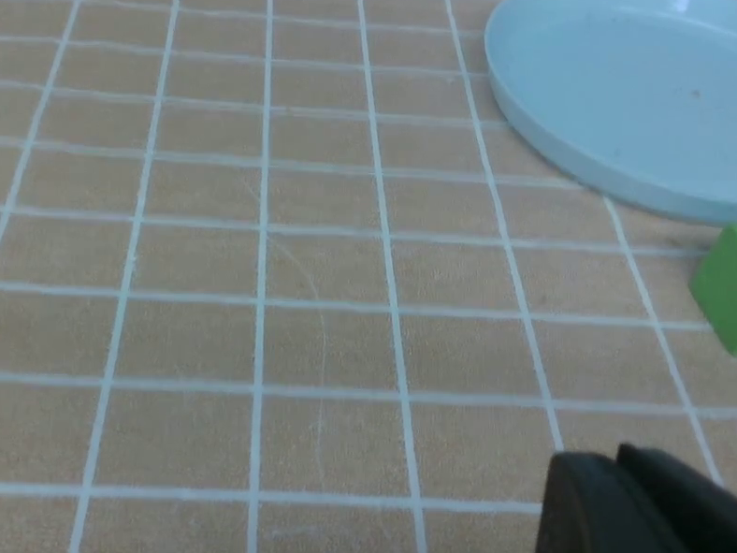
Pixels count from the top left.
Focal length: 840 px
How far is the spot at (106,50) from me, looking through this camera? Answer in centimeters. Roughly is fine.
37 centimeters
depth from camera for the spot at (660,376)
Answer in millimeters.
288 millimeters
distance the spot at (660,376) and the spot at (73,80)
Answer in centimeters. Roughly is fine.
25 centimeters
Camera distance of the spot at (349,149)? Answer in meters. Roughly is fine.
0.35 meters
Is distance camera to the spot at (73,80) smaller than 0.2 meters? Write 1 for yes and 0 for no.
0
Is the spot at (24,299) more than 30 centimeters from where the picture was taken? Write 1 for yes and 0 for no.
0
